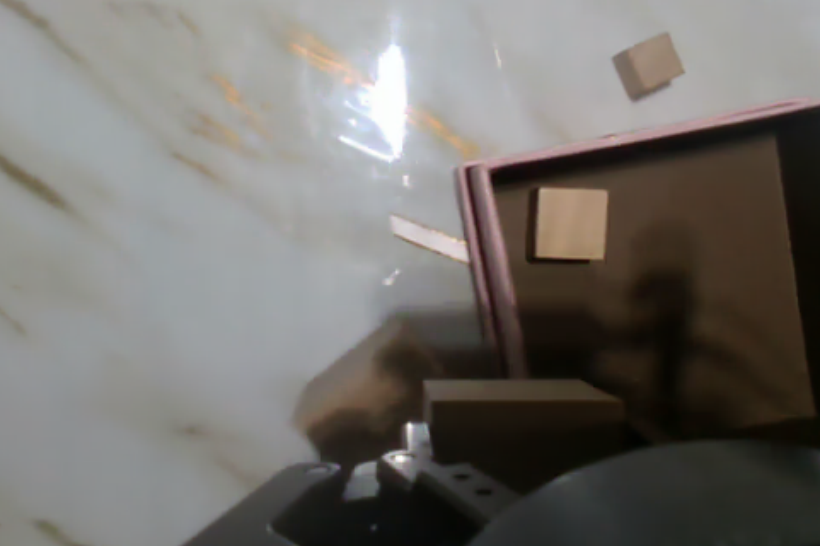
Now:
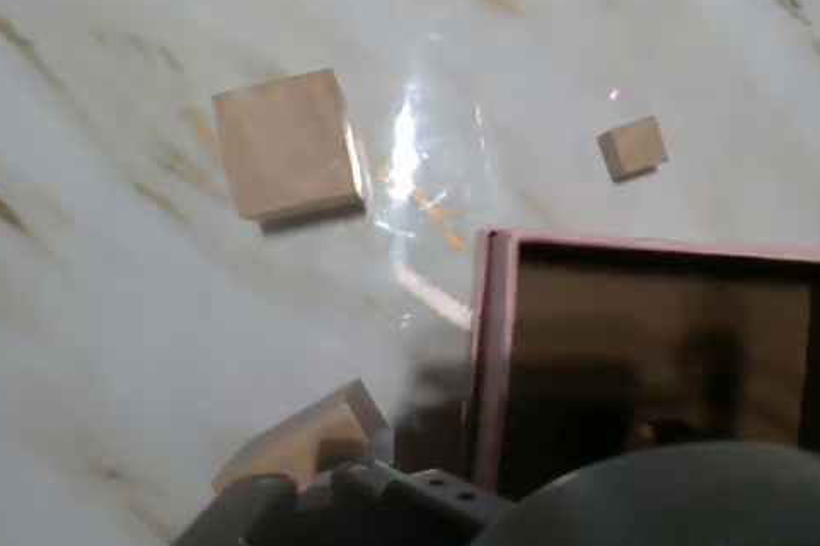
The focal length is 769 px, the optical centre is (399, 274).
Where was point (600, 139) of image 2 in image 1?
[615, 58]
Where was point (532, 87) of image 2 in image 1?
[545, 13]
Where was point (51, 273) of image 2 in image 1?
[100, 247]
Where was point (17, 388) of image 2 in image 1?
[83, 359]
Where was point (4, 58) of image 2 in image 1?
[22, 40]
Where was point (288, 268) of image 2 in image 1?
[327, 217]
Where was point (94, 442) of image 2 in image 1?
[163, 401]
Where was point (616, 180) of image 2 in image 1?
[633, 97]
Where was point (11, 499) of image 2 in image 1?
[91, 462]
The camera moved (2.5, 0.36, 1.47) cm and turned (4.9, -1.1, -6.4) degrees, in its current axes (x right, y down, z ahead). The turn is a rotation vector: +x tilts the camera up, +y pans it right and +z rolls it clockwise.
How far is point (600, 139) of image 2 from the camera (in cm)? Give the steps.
Same point in image 1: (615, 58)
Lens distortion: small
Corrected for the turn = (615, 58) rotated by (-4.9, 1.1, 6.4) degrees = (646, 152)
Parallax in x = 646 - 600 = 46 px
Pixels from centre = 646 - 399 = 247 px
Depth = (focal length × move right - pixels from centre × move ahead) / parallax = (769 × 2.5 - 247 × 1.47) / 46 = (1922.5 - 363.09) / 46 = 1559.41 / 46 = 33.9 cm
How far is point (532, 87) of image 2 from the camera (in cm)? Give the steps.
Same point in image 1: (545, 13)
Lens distortion: small
Corrected for the turn = (545, 13) rotated by (-4.9, 1.1, 6.4) degrees = (581, 102)
Parallax in x = 581 - 532 = 49 px
Pixels from centre = 581 - 399 = 182 px
Depth = (focal length × move right - pixels from centre × move ahead) / parallax = (769 × 2.5 - 182 × 1.47) / 49 = (1922.5 - 267.54) / 49 = 1654.96 / 49 = 33.8 cm
